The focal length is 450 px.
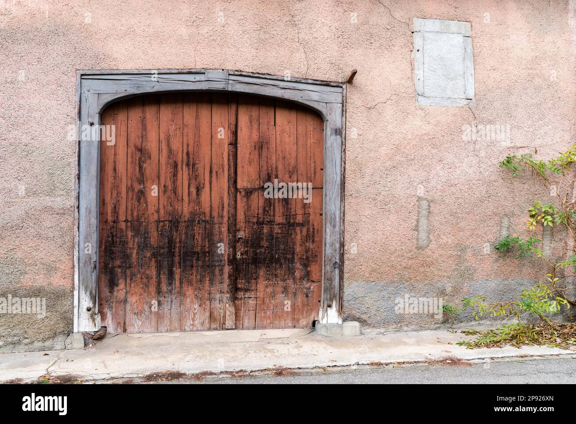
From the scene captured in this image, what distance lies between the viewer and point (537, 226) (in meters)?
4.82

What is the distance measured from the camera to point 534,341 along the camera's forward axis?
434 centimetres

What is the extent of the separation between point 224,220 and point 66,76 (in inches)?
76.9

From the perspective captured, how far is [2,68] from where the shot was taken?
4.06m

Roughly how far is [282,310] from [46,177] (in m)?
2.55

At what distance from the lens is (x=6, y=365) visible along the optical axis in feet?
12.2

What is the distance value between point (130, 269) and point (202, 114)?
1.65 meters

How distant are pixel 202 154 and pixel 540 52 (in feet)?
12.1

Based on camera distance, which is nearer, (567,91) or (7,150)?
(7,150)

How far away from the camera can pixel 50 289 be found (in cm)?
412

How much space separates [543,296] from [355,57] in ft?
10.5

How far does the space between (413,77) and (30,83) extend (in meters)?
3.64

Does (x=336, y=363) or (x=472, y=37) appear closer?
(x=336, y=363)

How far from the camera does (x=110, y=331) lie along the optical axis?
14.2 feet

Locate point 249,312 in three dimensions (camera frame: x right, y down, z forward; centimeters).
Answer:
(-39, 100, 450)

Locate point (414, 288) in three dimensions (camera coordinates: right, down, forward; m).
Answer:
(1.29, 0.78, 4.61)

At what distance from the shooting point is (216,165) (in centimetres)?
444

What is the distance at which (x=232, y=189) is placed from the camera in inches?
175

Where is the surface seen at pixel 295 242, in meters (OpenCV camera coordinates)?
(0.08, 0.31, 4.55)

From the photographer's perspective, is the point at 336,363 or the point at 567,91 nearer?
the point at 336,363

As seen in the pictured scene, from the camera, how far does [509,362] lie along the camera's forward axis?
3.86 metres
